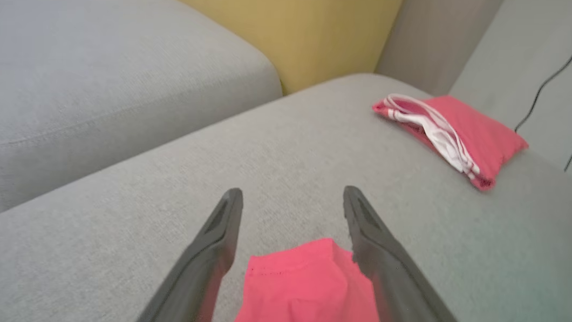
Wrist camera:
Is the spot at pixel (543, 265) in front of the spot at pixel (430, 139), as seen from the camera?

Yes.

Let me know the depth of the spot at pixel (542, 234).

0.294 m.

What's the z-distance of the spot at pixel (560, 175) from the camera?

0.404 m.

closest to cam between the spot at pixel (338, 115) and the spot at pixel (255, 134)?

The spot at pixel (255, 134).

